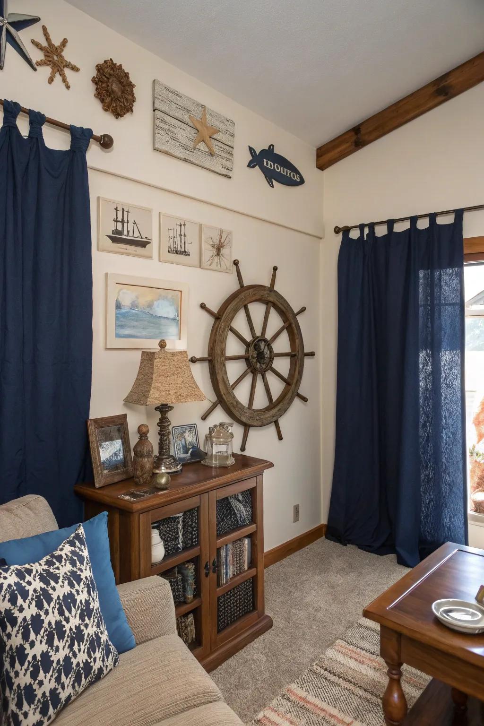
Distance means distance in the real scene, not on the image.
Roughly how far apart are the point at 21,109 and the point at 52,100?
0.19m

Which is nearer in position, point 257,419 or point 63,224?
point 63,224

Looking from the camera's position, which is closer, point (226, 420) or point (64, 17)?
point (64, 17)

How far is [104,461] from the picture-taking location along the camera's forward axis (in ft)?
6.54

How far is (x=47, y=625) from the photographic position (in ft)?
3.73

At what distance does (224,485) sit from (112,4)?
218cm

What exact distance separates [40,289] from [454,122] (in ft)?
8.98

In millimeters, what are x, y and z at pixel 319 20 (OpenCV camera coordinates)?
(383, -1690, 2291)

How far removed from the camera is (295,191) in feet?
10.9

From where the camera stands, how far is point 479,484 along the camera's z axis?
3123 millimetres

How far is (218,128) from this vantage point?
2.71 m

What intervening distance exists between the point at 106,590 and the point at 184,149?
7.02ft

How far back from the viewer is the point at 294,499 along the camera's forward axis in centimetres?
331

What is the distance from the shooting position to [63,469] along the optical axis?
1.94 m

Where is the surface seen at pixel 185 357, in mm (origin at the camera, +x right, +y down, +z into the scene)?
(-255, -24, 2080)

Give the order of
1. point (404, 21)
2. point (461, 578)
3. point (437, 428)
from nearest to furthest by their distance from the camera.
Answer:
point (461, 578)
point (404, 21)
point (437, 428)

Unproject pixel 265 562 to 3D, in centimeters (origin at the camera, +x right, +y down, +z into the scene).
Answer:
(15, 130, 302)

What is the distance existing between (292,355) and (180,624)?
6.00 ft

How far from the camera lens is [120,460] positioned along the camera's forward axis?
2057 millimetres

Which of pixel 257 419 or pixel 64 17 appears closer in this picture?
pixel 64 17

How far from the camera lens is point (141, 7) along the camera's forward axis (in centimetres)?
206

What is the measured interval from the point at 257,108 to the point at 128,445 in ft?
7.35

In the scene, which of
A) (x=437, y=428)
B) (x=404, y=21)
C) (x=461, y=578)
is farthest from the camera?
(x=437, y=428)
